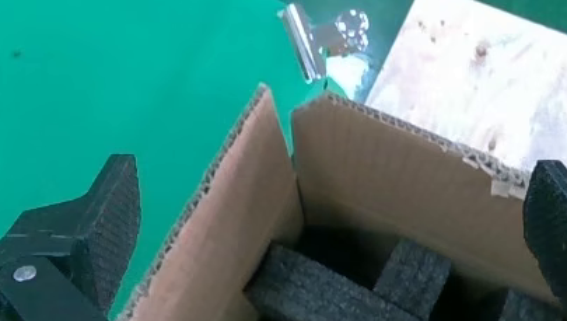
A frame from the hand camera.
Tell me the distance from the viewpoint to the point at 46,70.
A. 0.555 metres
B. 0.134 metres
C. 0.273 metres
A.
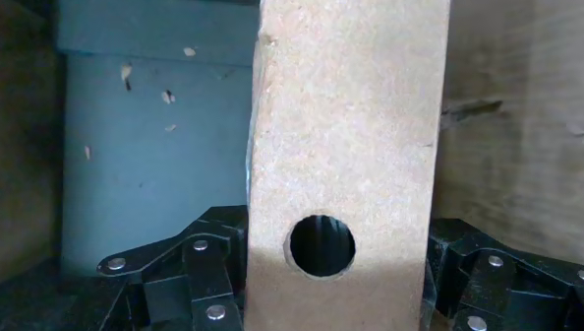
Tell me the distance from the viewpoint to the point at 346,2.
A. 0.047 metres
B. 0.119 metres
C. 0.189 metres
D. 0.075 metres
B.
